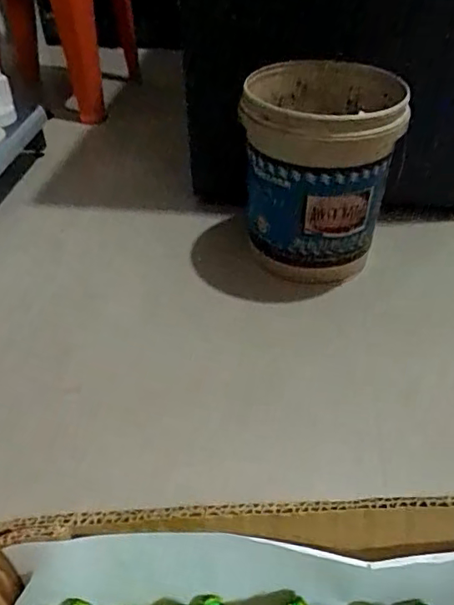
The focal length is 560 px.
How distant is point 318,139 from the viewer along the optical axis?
0.85 m

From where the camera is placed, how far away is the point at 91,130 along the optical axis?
1.61 m

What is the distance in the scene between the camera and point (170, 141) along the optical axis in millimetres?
1432

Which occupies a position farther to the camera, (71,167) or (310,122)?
(71,167)

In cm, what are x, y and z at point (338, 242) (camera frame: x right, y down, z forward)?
(19.0, -10.3, 95.8)

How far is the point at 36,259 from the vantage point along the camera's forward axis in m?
1.26

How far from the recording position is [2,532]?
244 millimetres

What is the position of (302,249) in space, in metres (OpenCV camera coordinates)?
(0.133, -0.093, 0.992)

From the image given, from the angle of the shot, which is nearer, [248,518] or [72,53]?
[248,518]

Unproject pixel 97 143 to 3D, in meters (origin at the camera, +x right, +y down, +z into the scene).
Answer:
(-0.365, -0.447, 1.608)

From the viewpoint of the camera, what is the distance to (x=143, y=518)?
0.770 feet

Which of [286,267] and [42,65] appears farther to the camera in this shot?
[42,65]

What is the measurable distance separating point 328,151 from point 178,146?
2.055ft

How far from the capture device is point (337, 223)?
36.59 inches

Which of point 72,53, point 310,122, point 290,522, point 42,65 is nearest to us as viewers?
point 290,522

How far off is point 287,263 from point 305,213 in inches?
4.62

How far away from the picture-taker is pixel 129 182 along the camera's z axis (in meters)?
1.57

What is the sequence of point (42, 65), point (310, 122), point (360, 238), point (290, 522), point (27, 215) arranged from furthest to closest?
point (42, 65) → point (27, 215) → point (360, 238) → point (310, 122) → point (290, 522)

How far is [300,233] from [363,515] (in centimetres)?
78.2

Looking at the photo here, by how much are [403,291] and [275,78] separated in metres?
0.44

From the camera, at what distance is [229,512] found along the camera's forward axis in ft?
0.75

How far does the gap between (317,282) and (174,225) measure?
0.32m

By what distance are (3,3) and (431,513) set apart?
2056 mm
